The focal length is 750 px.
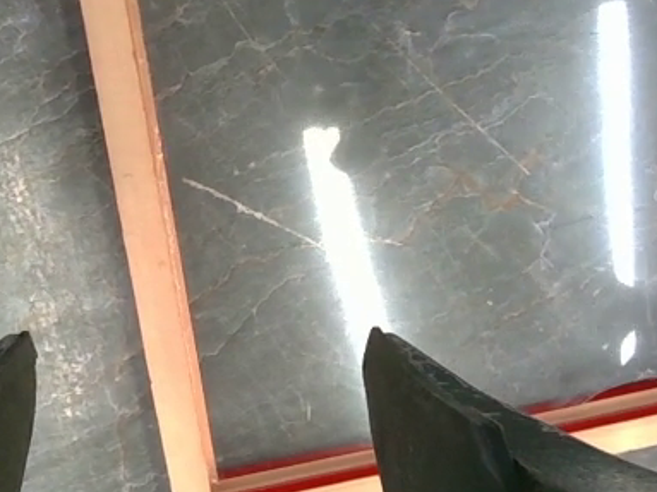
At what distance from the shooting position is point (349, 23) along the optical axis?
11.42 inches

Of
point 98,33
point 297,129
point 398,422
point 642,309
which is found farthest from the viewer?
point 642,309

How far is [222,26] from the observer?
277mm

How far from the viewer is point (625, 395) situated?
1.191 feet

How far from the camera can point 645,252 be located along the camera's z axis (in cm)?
35.2

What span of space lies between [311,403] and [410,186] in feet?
0.337

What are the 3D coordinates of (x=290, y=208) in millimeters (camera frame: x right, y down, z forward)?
(-16, -15, 302)

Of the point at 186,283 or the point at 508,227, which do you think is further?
the point at 508,227

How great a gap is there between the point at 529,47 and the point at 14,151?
20.6cm

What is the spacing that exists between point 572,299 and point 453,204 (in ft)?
0.242

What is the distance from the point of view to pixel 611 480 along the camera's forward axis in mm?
82

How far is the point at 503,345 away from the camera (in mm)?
345

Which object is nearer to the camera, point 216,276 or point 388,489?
point 388,489

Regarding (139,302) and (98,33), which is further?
(139,302)

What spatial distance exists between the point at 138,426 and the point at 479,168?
0.179 metres

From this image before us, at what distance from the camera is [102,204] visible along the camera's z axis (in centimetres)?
28.0

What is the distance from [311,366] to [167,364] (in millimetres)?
68

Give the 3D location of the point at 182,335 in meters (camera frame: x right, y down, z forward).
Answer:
(-0.060, 0.036, 0.299)

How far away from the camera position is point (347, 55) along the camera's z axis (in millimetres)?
293

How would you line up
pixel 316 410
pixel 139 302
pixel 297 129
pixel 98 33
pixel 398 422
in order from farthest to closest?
pixel 316 410 → pixel 297 129 → pixel 139 302 → pixel 98 33 → pixel 398 422

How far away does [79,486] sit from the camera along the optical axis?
1.003 feet

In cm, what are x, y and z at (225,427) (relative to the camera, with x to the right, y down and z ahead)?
(-4.5, 7.9, 31.8)

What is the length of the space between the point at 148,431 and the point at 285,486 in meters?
0.063
